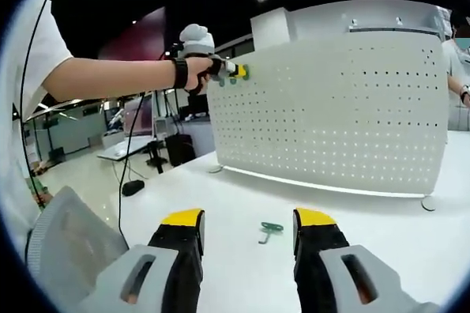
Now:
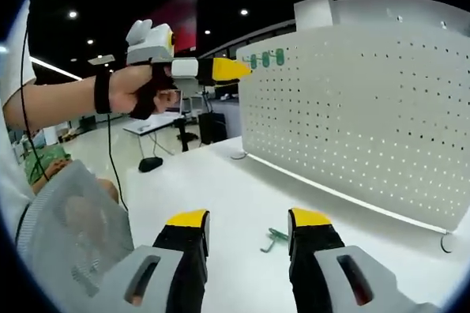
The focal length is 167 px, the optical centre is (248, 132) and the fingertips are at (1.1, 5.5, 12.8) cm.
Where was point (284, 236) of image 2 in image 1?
[277, 227]
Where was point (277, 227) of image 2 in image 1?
[267, 221]
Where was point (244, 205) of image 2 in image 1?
[232, 210]
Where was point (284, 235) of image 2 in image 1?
[277, 225]
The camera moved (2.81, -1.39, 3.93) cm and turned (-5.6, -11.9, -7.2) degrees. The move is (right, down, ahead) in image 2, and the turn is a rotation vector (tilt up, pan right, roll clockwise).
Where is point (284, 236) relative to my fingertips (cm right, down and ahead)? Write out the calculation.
Match in image 1: (277, 227)
Lens distortion: too large to triangulate
Depth by eye ~ 23.3 cm
Right of the camera ~ 5.9 cm
Down from the camera ~ 17.1 cm
Offset = (right, down, depth) - fingertips = (5.9, 17.1, 23.3) - (1.1, 5.5, 12.8) = (4.8, 11.6, 10.5) cm
Between the fingers? no
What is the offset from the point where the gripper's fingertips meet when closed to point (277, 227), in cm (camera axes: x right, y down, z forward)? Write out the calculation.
Match in image 1: (267, 221)
Lens distortion: too large to triangulate
Depth by eye ~ 27.1 cm
Right of the camera ~ 5.4 cm
Down from the camera ~ 17.5 cm
Offset = (right, down, depth) - fingertips = (5.4, 17.5, 27.1) - (1.1, 5.5, 12.8) = (4.3, 12.0, 14.3) cm
Between the fingers? no
